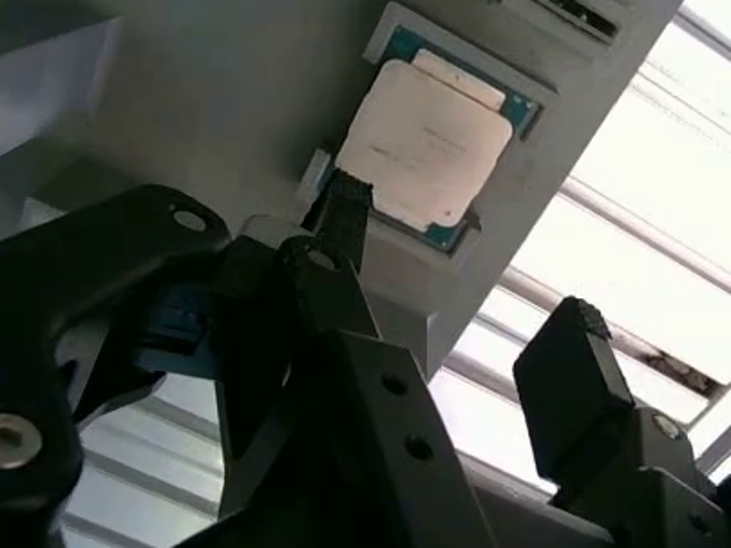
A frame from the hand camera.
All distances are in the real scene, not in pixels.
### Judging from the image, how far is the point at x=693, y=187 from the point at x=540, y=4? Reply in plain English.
The real-world distance between the point at x=693, y=187 and the point at x=540, y=4 is approximately 9.0 cm.

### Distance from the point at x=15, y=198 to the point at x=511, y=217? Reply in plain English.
The distance separating the point at x=511, y=217 and the point at x=15, y=198 is roughly 16.5 cm.

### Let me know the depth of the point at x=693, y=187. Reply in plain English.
From where the picture was taken, the point at x=693, y=187 is about 23.4 cm away.

